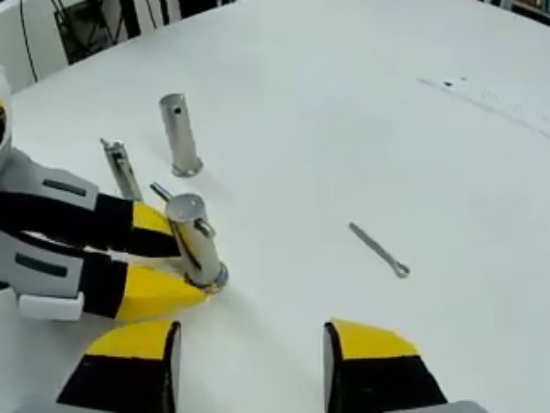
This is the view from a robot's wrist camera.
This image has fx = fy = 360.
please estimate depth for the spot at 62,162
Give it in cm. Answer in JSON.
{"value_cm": 30.1}
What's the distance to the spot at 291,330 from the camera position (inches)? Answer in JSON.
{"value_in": 7.5}
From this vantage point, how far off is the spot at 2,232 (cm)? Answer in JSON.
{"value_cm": 13.3}
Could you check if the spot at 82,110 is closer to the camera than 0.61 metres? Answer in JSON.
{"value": true}
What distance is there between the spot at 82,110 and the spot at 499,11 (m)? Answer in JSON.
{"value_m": 0.936}
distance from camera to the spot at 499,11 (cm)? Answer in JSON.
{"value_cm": 68.2}
